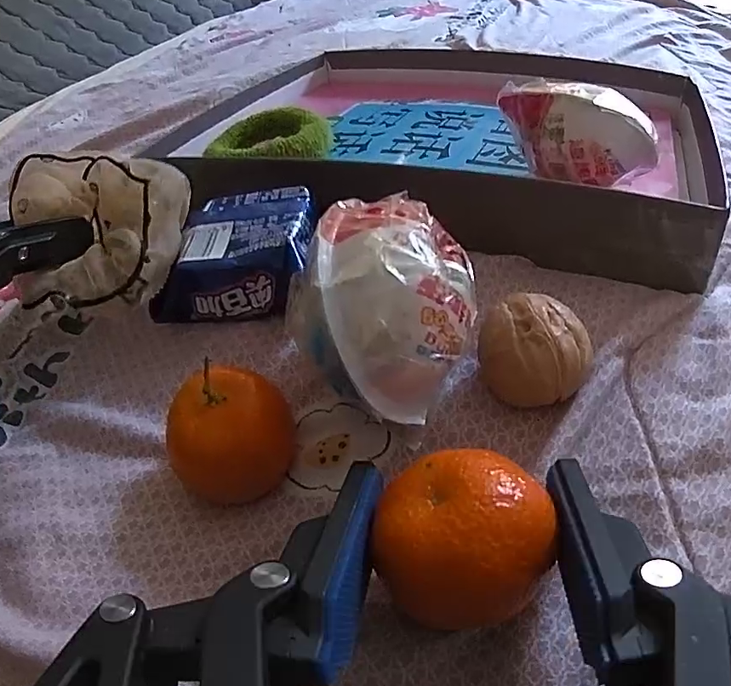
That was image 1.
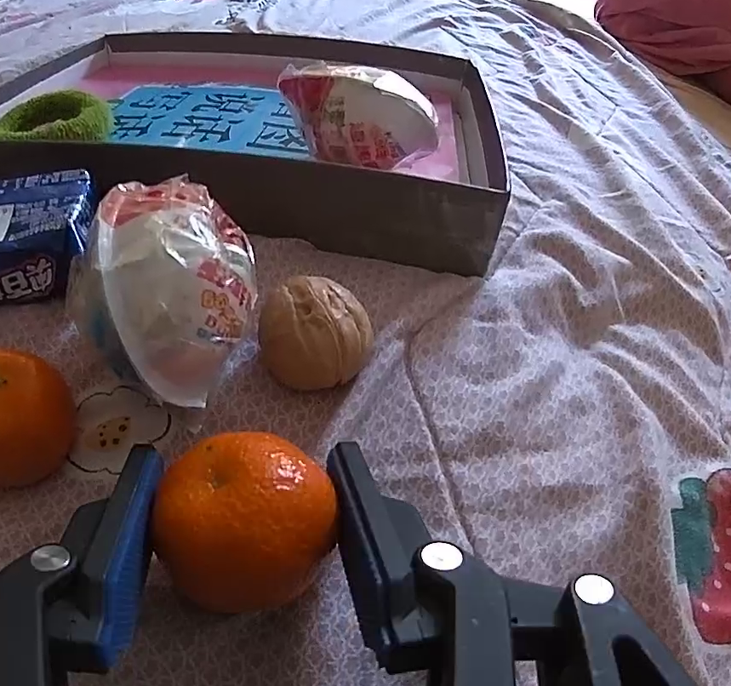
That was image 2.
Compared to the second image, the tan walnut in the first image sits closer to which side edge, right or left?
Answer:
right
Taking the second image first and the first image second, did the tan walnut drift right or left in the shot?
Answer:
right
